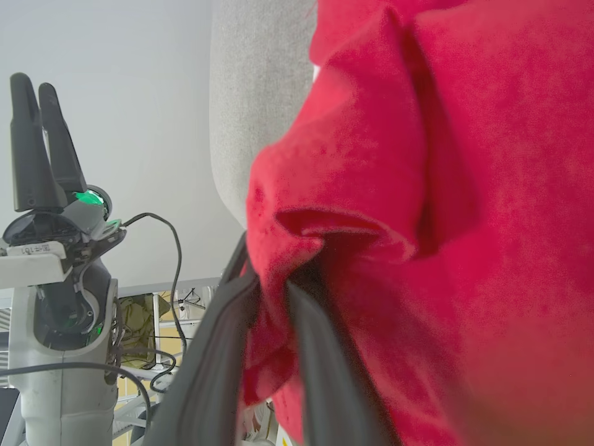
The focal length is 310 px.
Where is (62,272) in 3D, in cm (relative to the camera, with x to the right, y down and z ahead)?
(-15.1, 3.2, 17.9)

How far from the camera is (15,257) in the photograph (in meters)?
0.165

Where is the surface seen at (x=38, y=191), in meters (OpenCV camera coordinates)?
(-0.165, -0.020, 0.175)

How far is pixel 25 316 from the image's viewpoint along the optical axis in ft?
0.656

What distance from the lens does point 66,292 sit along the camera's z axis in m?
0.199

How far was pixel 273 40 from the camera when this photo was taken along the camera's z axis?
21.0cm

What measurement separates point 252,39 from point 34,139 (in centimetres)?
17.5

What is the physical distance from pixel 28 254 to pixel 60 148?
0.327 feet

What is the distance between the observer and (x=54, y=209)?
7.13 inches

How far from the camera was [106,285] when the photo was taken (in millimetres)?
233

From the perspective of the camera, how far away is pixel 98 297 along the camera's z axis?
22.3 centimetres

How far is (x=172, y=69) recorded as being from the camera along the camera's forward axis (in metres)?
0.582

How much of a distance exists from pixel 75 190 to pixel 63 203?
6.0 centimetres

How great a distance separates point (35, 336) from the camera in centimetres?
20.3

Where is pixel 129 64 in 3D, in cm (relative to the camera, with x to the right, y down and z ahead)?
(-33.3, -31.6, 56.2)
